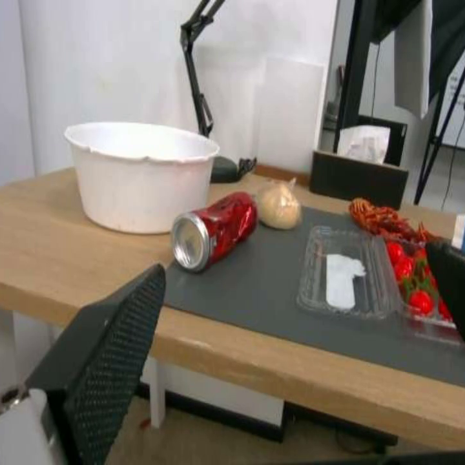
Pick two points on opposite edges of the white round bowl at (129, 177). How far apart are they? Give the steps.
True size ≈ 18.3 cm
Edge pixels: (77, 173), (208, 183)
Size in pixels = √((208 - 77)² + (183 - 173)²) = 131 px
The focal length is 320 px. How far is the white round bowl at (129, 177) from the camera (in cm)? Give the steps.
Depth = focal length · true size / size in pixels = 320 · 18.3 / 131 = 44.7 cm
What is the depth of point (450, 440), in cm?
25.4
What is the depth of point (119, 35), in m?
0.912
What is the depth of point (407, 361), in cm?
30.9
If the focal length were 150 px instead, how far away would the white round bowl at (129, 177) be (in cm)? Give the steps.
Depth = focal length · true size / size in pixels = 150 · 18.3 / 131 = 21.0 cm
